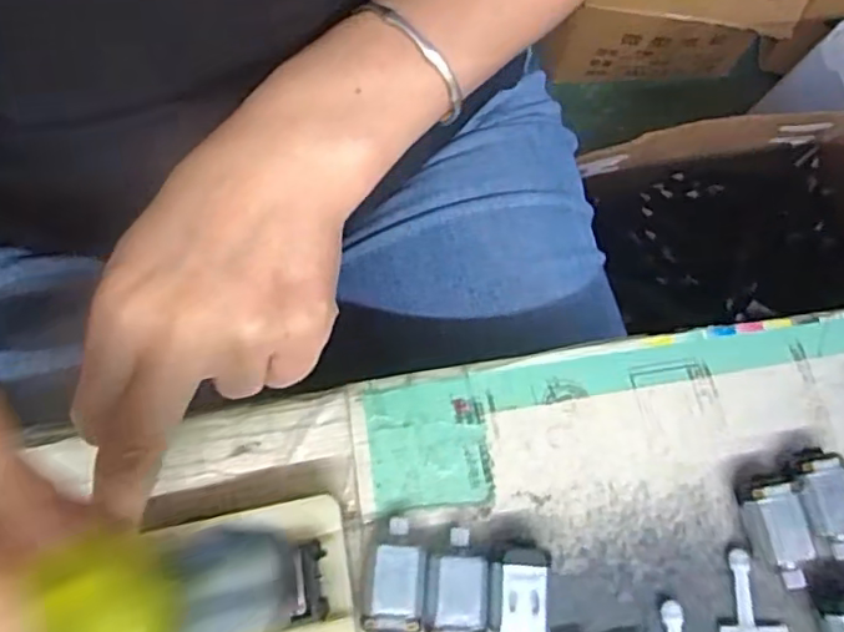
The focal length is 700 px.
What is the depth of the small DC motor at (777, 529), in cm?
23.2
